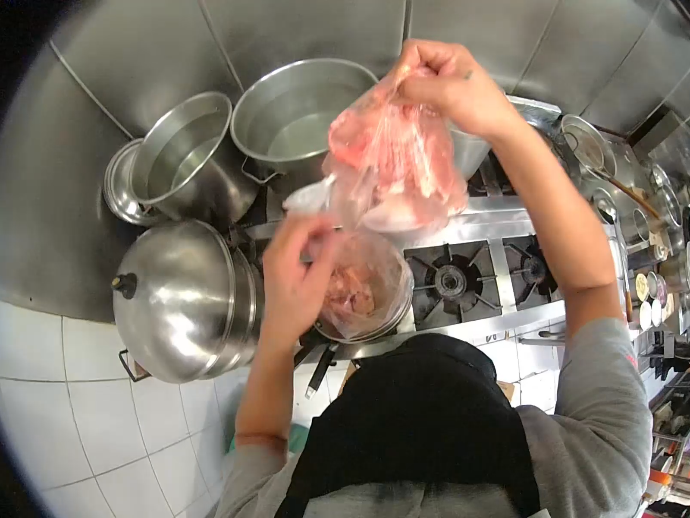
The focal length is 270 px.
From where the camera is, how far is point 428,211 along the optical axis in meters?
0.290

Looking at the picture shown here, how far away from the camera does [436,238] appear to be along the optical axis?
2.729ft

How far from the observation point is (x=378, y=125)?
23.7 centimetres

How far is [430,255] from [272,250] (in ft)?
2.132

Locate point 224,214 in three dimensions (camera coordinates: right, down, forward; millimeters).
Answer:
(-368, -137, 734)

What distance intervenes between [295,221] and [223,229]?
572 millimetres

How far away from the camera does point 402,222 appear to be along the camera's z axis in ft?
1.018

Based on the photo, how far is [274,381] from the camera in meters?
0.299

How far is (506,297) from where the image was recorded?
0.754 m

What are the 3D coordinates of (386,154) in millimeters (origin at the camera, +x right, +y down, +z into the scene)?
(41, -110, 258)

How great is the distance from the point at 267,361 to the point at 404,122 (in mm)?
304

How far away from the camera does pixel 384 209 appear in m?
0.314

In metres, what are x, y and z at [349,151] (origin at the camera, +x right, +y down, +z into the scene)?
(0.003, -0.114, 0.266)

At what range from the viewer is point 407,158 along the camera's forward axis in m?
0.256

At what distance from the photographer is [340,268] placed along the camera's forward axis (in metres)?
0.651

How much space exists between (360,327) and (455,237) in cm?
46.3
